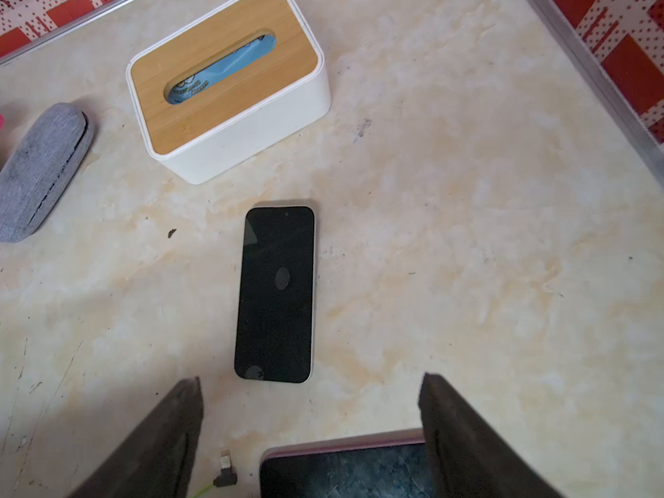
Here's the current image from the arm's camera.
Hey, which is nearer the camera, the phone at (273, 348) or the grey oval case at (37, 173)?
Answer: The phone.
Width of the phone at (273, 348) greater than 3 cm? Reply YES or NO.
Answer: YES.
